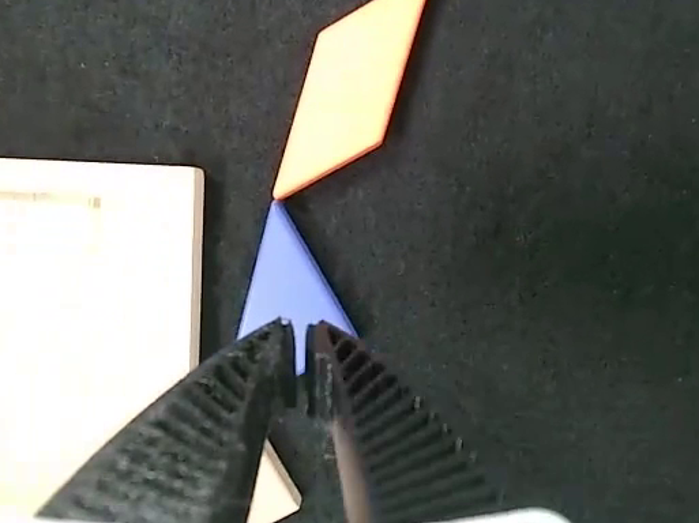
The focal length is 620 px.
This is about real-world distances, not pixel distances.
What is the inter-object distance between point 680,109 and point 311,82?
0.358 ft

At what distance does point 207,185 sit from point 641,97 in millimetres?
134

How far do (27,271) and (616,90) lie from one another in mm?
195

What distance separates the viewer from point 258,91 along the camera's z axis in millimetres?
194

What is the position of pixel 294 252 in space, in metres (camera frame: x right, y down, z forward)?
(-0.017, -0.003, 0.194)

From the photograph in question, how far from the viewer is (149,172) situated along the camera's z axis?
0.195 metres

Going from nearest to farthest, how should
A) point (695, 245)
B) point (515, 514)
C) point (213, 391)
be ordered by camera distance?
point (515, 514), point (213, 391), point (695, 245)

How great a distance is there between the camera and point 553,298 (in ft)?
0.631

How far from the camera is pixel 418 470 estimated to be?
92 millimetres

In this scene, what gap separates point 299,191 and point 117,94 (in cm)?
6.7

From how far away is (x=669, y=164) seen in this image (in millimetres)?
186

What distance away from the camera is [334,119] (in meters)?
0.188

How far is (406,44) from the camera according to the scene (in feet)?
0.601

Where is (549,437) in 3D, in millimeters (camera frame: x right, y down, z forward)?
(63, 55, 197)

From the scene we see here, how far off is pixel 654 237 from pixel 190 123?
0.147 metres

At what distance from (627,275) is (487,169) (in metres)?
0.053

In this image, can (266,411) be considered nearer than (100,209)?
Yes

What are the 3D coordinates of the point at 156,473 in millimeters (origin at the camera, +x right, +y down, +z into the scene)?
(-28, 30, 89)

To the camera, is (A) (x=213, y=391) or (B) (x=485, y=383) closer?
(A) (x=213, y=391)

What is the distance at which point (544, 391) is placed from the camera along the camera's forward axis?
19.6 centimetres

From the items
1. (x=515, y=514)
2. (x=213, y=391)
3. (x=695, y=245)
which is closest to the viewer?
(x=515, y=514)

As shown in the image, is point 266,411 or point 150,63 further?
point 150,63

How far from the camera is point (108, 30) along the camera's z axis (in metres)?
0.197
